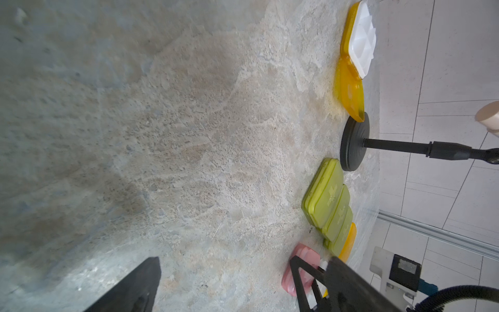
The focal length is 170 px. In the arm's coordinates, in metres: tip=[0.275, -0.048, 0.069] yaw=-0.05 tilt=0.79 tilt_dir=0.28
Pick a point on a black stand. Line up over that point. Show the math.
Black stand: pixel (356, 141)
Spot straight below the gripper: (192, 220)
Offset right in the image: about 0.317 m
Offset up in the image: about 0.033 m
Image right, in the arm's axes = (cos(yaw), sin(yaw)) = (cos(-0.05), sin(-0.05)) = (0.999, -0.050)
Image up, in the arm's axes = (-sin(yaw), cos(yaw)) = (0.050, 0.999)
Move = offset right * image right + offset up * image up = 0.317 * (0.999, -0.050) + 0.033 * (0.050, 0.999) = (0.318, 0.017) m
Target = tip + move = (0.275, -0.048) + (0.318, 0.017) = (0.593, -0.031) m
Length of the move = sqrt(0.318^2 + 0.017^2) = 0.318 m
Lined up before moving (within 0.02 m)? 0.318 >= 0.02, so no
